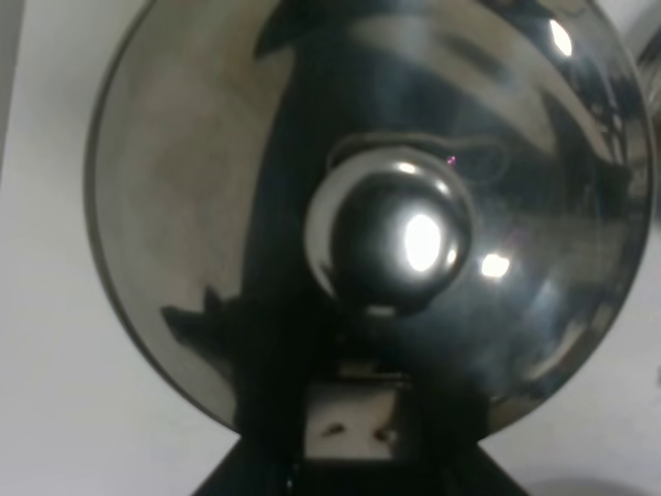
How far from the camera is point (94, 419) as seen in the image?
302 millimetres

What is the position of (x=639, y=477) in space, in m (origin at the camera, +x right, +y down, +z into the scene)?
(0.112, 0.083, 0.232)

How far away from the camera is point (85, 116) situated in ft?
0.885

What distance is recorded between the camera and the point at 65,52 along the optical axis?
266mm

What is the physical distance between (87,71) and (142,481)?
0.618 ft

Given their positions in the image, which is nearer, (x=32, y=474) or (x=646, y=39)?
(x=646, y=39)

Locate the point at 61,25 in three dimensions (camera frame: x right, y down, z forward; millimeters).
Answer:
(-115, -95, 264)

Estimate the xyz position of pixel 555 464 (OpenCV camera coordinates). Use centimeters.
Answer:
(8.3, 8.0, 23.9)

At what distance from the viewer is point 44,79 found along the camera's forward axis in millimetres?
273

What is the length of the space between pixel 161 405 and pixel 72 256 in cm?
7.9

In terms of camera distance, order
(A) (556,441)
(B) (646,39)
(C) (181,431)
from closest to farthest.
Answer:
(B) (646,39) < (A) (556,441) < (C) (181,431)

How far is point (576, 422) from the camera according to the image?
0.232 metres

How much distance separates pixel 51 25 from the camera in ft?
0.874

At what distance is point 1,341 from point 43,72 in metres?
0.133

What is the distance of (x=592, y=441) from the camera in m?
0.233

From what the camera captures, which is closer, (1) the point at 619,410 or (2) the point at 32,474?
(1) the point at 619,410

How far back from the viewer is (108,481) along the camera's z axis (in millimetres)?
308

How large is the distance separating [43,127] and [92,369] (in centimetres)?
11.2

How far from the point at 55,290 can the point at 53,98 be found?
0.286ft

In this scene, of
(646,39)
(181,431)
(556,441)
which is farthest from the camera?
(181,431)

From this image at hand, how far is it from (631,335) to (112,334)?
0.216 metres

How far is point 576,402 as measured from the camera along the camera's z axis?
23.0 cm

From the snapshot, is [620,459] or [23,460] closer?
[620,459]
